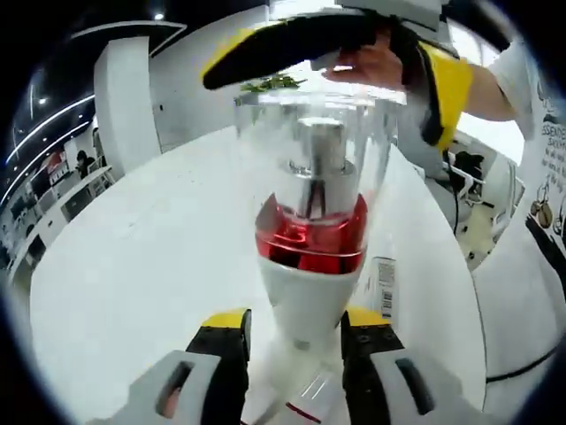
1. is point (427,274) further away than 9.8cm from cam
yes
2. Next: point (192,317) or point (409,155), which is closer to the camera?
point (192,317)
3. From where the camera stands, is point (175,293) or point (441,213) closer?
point (175,293)
